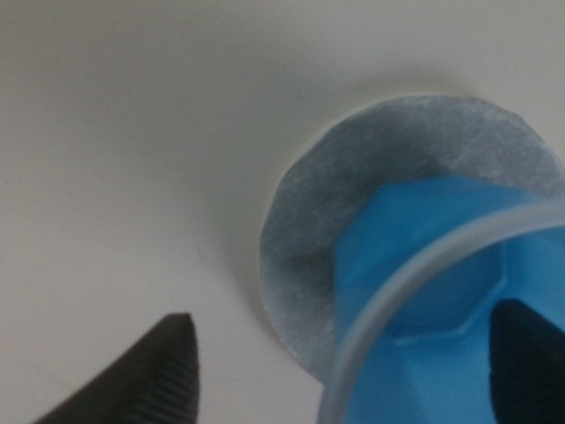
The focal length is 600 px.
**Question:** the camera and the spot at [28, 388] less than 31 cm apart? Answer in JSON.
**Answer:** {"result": true}

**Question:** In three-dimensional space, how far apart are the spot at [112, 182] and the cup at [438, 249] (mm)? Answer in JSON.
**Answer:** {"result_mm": 85}

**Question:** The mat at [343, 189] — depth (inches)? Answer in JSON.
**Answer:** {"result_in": 6.1}

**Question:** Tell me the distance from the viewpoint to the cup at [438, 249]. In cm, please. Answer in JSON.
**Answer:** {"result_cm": 15.7}

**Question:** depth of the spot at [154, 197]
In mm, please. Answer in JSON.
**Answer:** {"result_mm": 157}

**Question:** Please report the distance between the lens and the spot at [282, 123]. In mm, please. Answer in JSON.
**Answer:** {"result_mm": 155}

